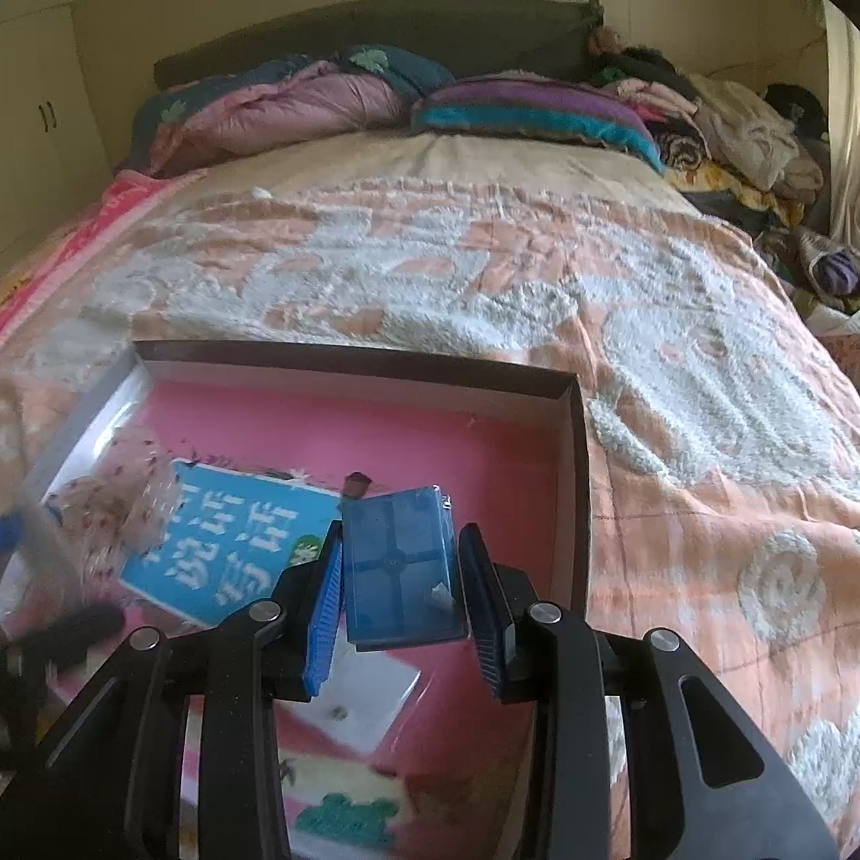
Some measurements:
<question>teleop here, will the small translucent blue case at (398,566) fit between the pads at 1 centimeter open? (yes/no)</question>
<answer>No.</answer>
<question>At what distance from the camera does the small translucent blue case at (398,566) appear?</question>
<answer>About 9.9 centimeters from the camera.</answer>
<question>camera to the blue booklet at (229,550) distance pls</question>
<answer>Looks like 17.6 centimeters.</answer>
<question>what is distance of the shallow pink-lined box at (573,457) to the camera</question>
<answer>Depth: 16.4 centimeters.</answer>
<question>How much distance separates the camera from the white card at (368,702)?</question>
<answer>12.3 centimeters.</answer>
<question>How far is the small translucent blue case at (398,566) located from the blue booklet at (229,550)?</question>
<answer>I'd say 11.5 centimeters.</answer>
